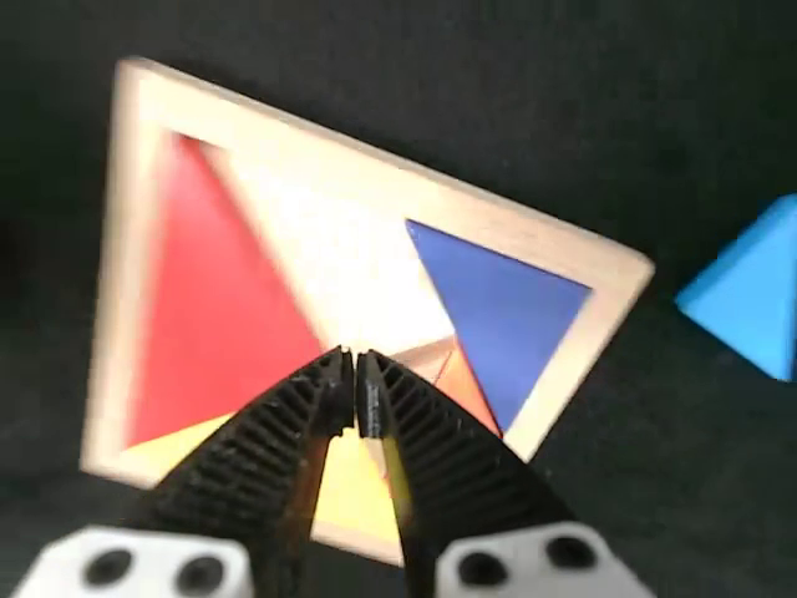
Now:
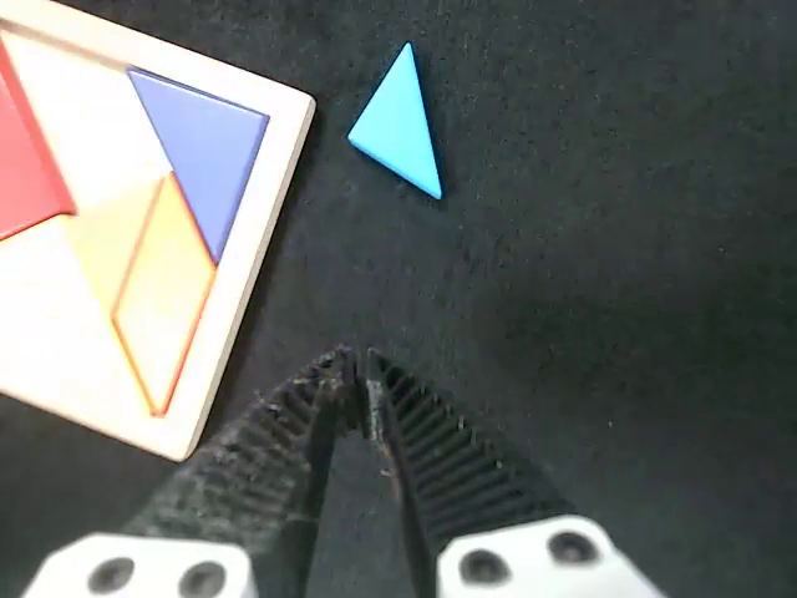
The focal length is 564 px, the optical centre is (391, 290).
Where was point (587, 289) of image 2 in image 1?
out of view
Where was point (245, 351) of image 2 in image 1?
hidden
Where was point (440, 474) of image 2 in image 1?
on the gripper
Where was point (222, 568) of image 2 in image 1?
on the gripper
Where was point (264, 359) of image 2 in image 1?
hidden
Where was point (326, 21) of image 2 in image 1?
[676, 155]
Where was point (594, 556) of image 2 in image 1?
on the gripper
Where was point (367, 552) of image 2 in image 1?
out of view
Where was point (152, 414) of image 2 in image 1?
hidden
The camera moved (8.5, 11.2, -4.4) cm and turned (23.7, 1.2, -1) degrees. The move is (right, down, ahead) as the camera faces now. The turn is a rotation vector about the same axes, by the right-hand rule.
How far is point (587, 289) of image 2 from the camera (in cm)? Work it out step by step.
Same point in image 1: out of view, so can't triangulate
Estimated depth ~ 18.0 cm
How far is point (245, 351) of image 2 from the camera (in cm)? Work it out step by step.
Same point in image 1: hidden, so can't triangulate
Estimated depth ~ 18.5 cm
